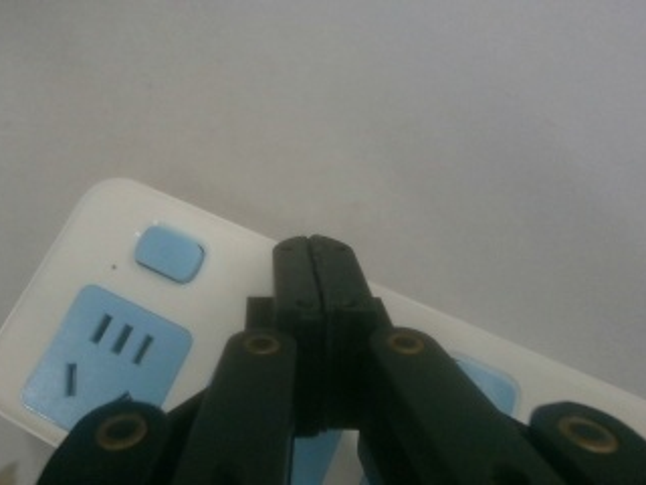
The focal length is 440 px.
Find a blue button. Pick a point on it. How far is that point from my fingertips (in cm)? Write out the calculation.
Where the fingertips would meet: pixel (304, 268), depth ≈ 11.2 cm
Blue button: pixel (170, 253), depth ≈ 11.9 cm
Ahead = object depth − fingertip depth = 11.9 − 11.2 = 0.7 cm
Right of the fingertips ≈ -3.6 cm
Down from the fingertips ≈ -0.3 cm
Straight-line distance = √(ahead² + right² + down²) = √(0.7² + (-3.6)² + (-0.3)²) = 3.7 cm
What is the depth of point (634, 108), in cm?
16.0
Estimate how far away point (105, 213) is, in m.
0.124
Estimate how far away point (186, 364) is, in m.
0.110
